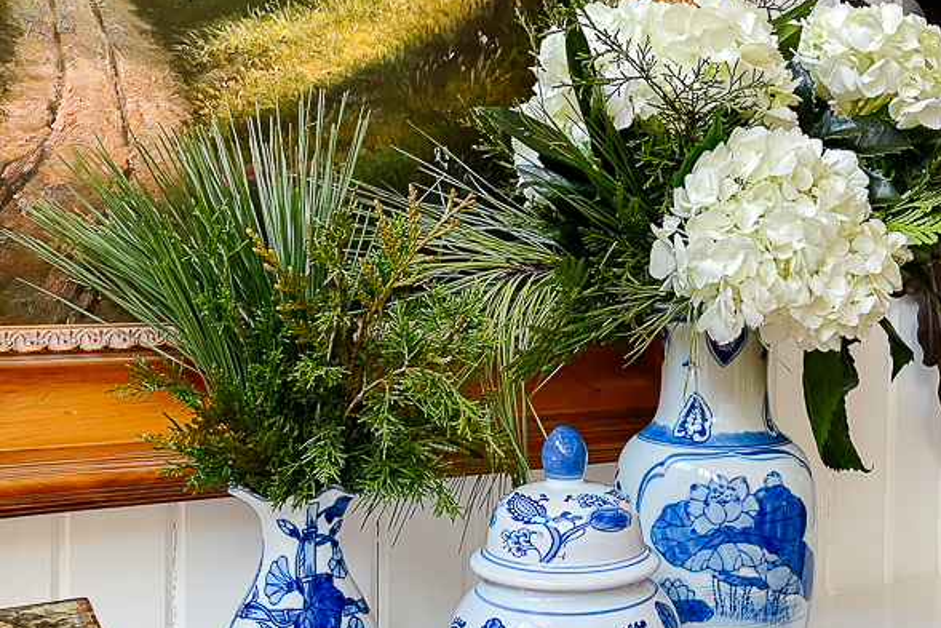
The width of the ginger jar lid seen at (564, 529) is 8.7 centimetres.
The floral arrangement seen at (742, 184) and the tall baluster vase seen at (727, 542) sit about 21.4 centimetres from each other.
